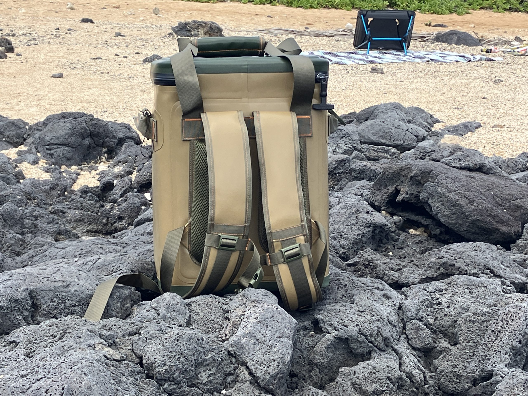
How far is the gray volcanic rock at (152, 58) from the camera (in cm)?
950.8
